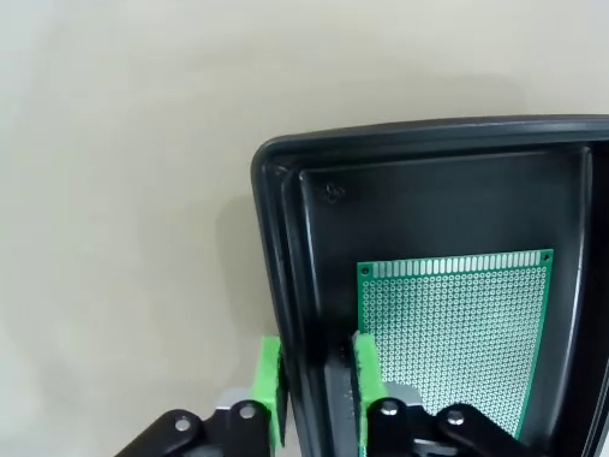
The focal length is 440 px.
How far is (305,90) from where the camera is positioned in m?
0.140

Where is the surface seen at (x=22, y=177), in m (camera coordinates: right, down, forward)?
(-0.113, -0.020, 0.147)

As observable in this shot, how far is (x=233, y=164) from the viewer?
0.146 meters

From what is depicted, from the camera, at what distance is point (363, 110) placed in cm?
14.1

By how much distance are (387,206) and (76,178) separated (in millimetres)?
116

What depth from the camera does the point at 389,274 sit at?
0.156 meters

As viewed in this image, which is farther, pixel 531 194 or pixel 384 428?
pixel 531 194

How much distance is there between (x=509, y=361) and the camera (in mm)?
167

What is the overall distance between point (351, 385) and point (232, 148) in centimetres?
10.1

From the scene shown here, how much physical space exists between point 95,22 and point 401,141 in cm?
11.6

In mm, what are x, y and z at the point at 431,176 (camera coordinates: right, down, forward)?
(45, -18, 147)

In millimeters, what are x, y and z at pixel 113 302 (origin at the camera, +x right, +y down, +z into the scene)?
(-77, 30, 161)

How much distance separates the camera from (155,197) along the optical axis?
0.491ft

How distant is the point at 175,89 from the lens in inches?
5.48

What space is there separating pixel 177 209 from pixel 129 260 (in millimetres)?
29

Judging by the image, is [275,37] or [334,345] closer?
[275,37]

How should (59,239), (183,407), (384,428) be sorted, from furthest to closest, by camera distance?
(183,407)
(59,239)
(384,428)

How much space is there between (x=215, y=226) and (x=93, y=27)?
8.8 centimetres

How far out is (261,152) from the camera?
0.115 metres

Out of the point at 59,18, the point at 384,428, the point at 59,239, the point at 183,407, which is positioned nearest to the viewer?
the point at 384,428

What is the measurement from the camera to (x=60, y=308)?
0.162 metres

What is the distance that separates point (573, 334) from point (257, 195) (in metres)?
0.150

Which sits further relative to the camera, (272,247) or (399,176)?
(399,176)
